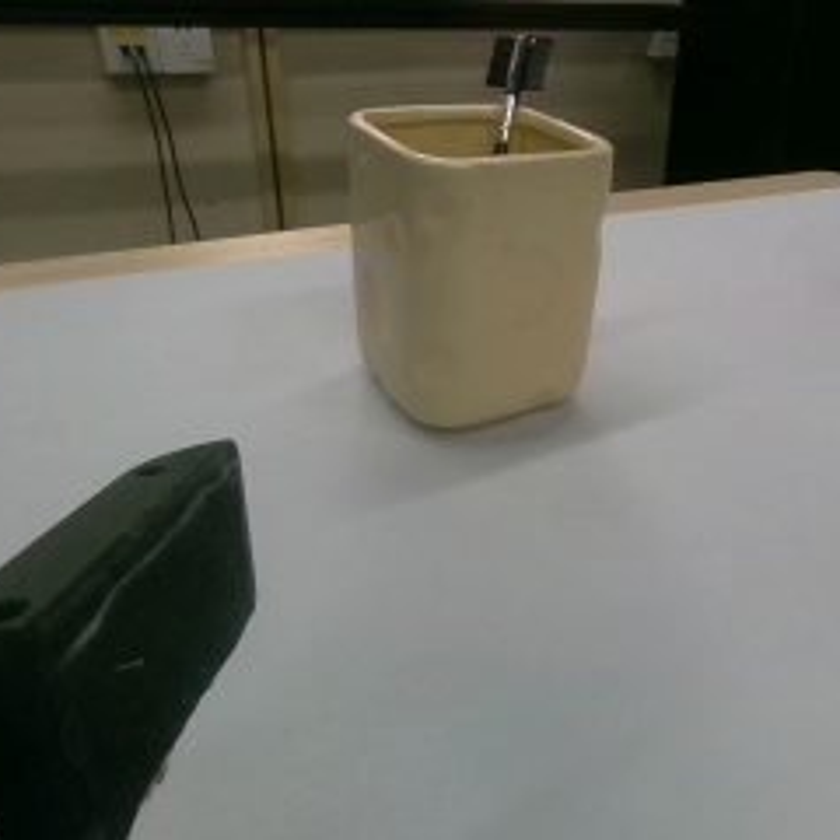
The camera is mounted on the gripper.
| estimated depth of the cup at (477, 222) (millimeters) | 254 |
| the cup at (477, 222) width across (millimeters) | 95 |
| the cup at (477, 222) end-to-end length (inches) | 5.3 |
